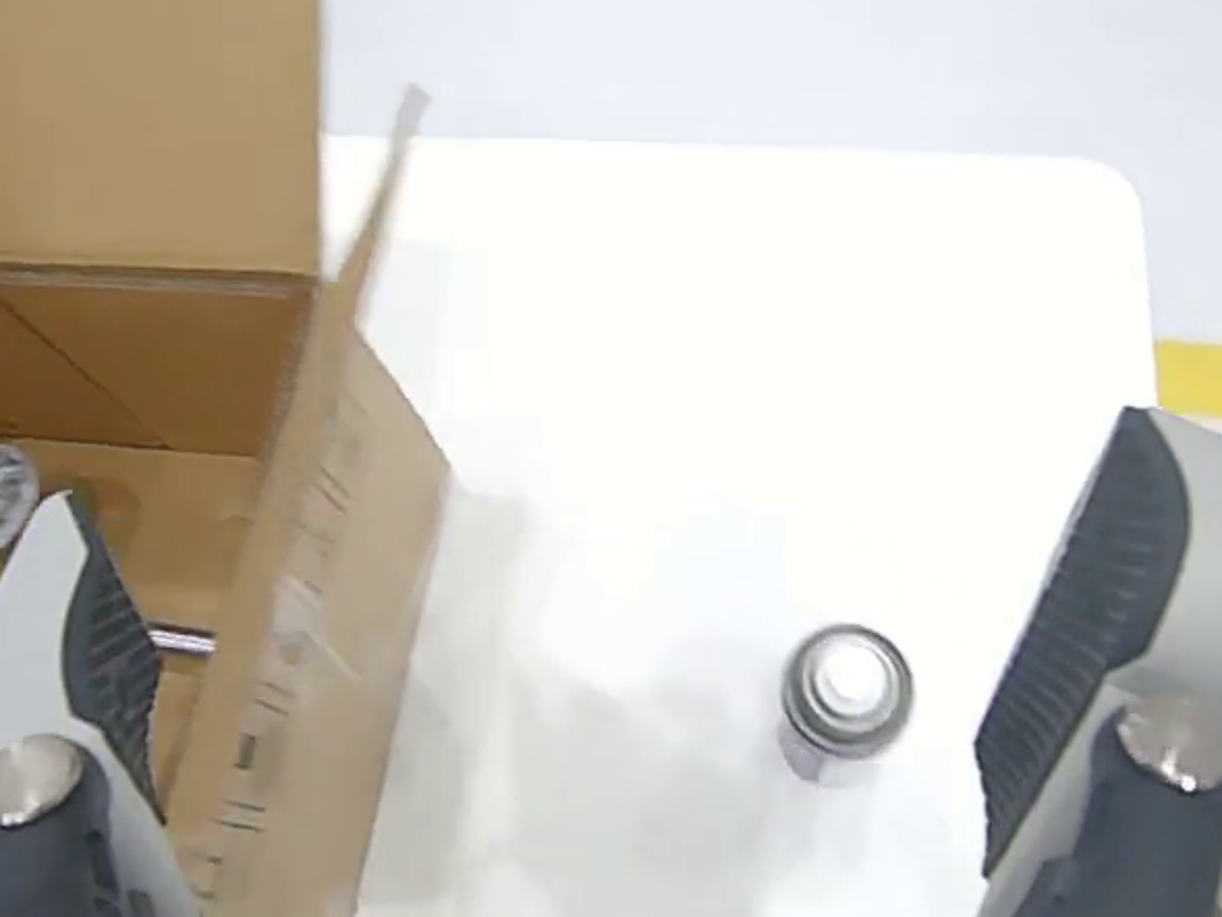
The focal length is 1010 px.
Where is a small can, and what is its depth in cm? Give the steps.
Pixel: (849, 700)
Endpoints: (781, 704), (911, 704)
Span in pixels = 911 - 781 = 130 px
Physical span ≈ 4.2 cm
Depth = focal length × physical span / span in pixels = 1010 × 4.2 / 130 = 32.6 cm
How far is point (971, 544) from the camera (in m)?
0.434
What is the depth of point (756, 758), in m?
0.413
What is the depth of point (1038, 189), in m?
0.505
